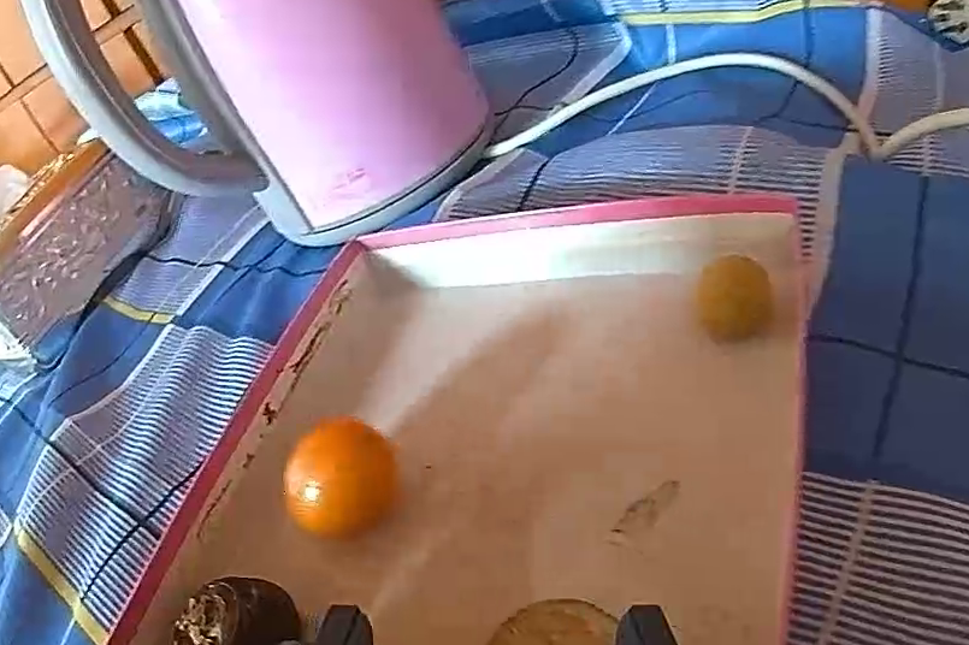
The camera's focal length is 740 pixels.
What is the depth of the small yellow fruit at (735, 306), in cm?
24.4
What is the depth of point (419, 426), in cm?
26.3
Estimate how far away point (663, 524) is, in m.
0.202
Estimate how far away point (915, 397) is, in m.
0.202
